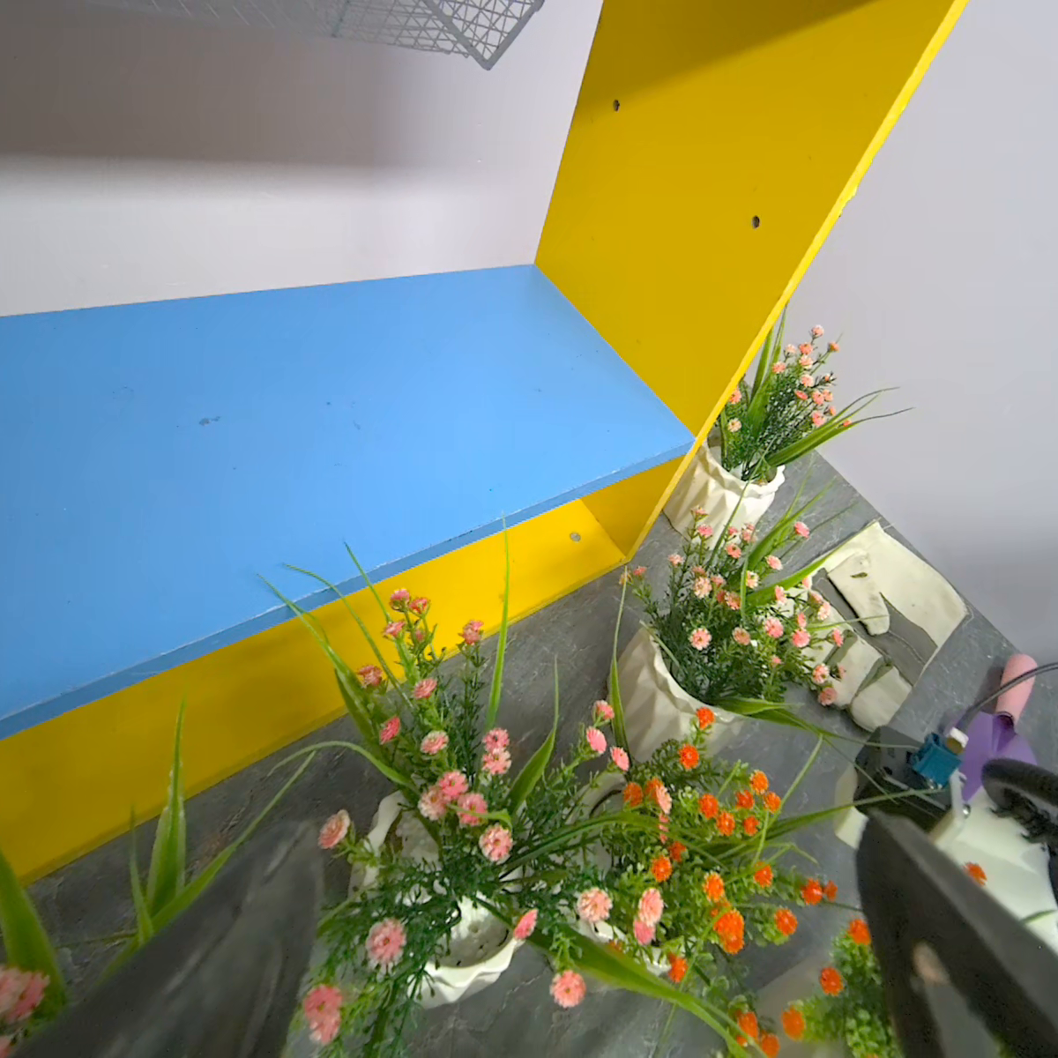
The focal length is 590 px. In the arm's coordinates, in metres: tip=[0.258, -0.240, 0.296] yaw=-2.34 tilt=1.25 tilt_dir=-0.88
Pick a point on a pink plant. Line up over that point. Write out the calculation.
Pink plant: at (386, 942)
Spot straight below the gripper: (440, 994)
Error right in the picture ≈ -0.020 m
Error up in the picture ≈ 0.010 m
Picture right, in the arm's axes = (cos(yaw), sin(yaw)) = (cos(-2.34), sin(-2.34)) = (-0.696, -0.718)
Picture up, in the arm's axes = (-sin(yaw), cos(yaw)) = (0.718, -0.696)
Move = error right × picture right + error up × picture up = -0.020 × (-0.696, -0.718) + 0.010 × (0.718, -0.696) = (0.021, 0.007) m
Goal = tip + move = (0.258, -0.240) + (0.021, 0.007) = (0.279, -0.233) m
Distance to move = √(0.021² + 0.007²) = 0.022 m
Already lined up (within 0.02 m)? 0.022 ≥ 0.02, so no
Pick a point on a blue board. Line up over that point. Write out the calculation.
Blue board: at (21, 497)
Spot straight below the gripper: (440, 994)
Error right in the picture ≈ -0.194 m
Error up in the picture ≈ 0.144 m
Picture right, in the arm's axes = (cos(yaw), sin(yaw)) = (cos(-2.34), sin(-2.34)) = (-0.696, -0.718)
Picture up, in the arm's axes = (-sin(yaw), cos(yaw)) = (0.718, -0.696)
Move = error right × picture right + error up × picture up = -0.194 × (-0.696, -0.718) + 0.144 × (0.718, -0.696) = (0.238, 0.039) m
Goal = tip + move = (0.258, -0.240) + (0.238, 0.039) = (0.496, -0.201) m
Distance to move = √(0.238² + 0.039²) = 0.241 m
Already lined up (within 0.02 m)? 0.241 ≥ 0.02, so no
